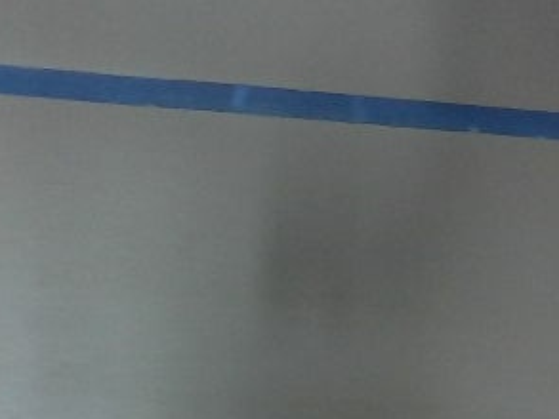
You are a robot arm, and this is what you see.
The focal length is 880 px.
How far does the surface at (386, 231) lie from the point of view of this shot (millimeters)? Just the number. 324
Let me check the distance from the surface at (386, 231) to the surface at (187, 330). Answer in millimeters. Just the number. 81
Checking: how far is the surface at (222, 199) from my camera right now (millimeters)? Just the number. 323
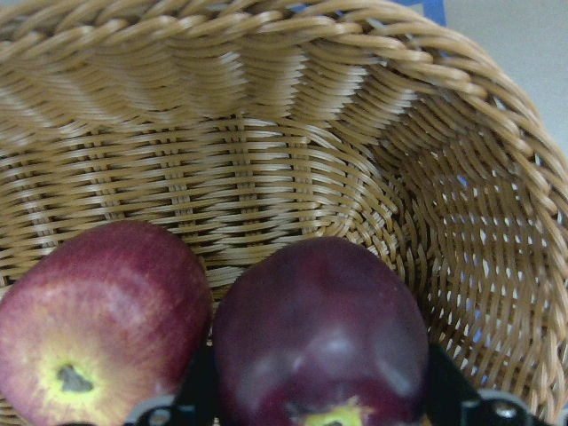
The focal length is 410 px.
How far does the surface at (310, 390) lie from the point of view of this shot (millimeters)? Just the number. 114
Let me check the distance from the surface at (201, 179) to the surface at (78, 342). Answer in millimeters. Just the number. 87
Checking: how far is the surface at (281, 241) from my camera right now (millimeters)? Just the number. 200
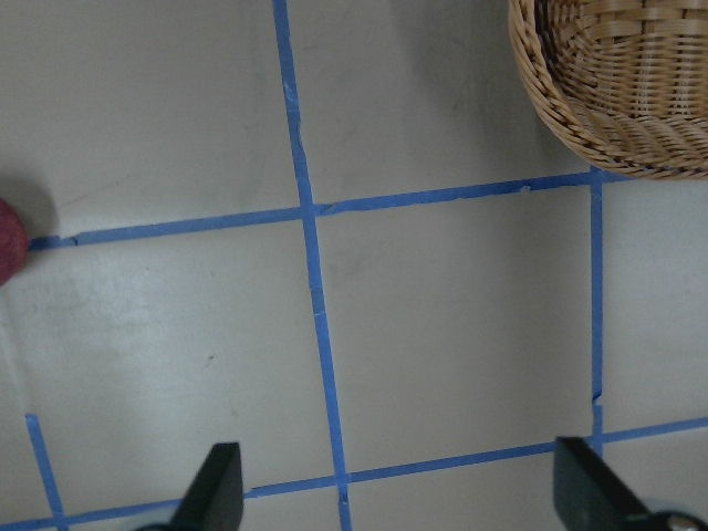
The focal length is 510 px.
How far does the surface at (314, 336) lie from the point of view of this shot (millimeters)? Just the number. 427
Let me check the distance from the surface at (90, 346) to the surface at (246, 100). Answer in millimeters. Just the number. 232
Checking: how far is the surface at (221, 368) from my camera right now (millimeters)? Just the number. 426
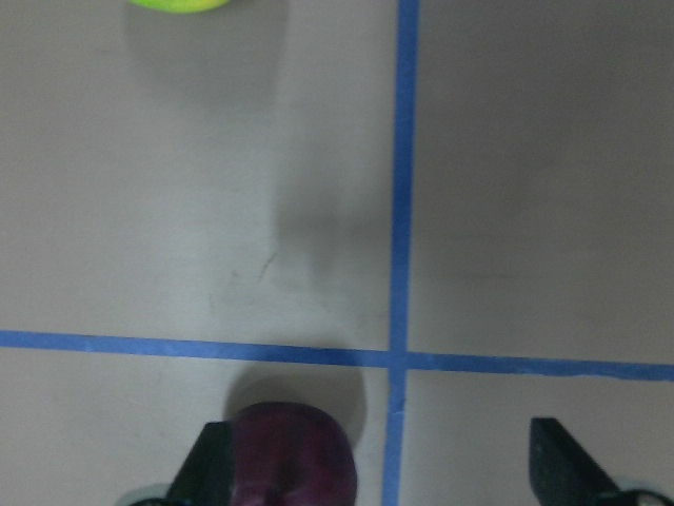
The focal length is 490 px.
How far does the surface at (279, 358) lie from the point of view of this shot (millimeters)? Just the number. 268
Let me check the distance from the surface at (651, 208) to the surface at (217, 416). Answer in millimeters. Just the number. 255
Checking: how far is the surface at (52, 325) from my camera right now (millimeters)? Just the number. 266
